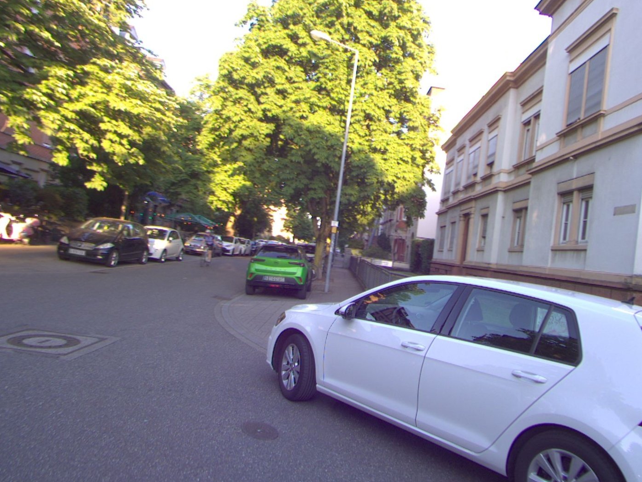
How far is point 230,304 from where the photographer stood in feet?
37.2

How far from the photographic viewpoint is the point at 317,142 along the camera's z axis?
16472 mm

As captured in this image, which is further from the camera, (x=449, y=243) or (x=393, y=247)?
(x=393, y=247)

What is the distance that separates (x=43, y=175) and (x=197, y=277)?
70.0 ft

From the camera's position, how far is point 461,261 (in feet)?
82.6

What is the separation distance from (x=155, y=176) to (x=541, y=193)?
21.6 meters

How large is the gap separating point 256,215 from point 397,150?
39.0 meters

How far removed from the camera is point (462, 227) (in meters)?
25.3

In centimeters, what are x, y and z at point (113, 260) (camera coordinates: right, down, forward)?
(-699, 65, 1601)

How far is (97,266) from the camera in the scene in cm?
1599

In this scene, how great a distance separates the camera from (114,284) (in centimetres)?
1210

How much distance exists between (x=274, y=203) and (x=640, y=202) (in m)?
30.6

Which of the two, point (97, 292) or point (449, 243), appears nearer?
point (97, 292)

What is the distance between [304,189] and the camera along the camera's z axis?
19.3 metres

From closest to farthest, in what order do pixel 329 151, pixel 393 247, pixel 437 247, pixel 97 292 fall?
pixel 97 292 → pixel 329 151 → pixel 437 247 → pixel 393 247

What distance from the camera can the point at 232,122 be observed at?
1775 centimetres

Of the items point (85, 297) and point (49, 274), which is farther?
point (49, 274)

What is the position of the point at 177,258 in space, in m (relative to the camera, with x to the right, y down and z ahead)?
(-6.85, 0.81, 22.44)

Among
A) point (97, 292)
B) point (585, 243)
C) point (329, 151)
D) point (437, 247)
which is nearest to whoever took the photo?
point (97, 292)

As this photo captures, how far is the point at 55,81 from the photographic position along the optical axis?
499 inches

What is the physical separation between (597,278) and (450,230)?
17355 millimetres

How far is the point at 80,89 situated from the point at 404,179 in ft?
36.7

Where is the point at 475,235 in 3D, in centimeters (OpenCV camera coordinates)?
(790, -25, 2257)
